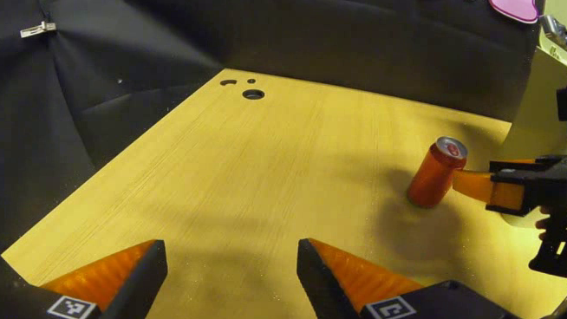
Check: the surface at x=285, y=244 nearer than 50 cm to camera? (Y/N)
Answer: Y
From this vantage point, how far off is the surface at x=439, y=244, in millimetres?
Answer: 344 mm
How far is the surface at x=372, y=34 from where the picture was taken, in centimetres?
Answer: 53.6 cm
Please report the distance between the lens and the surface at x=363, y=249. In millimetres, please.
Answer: 339 mm
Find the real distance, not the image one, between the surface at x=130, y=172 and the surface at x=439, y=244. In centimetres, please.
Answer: 49.1 cm
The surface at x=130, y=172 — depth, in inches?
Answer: 15.6 in
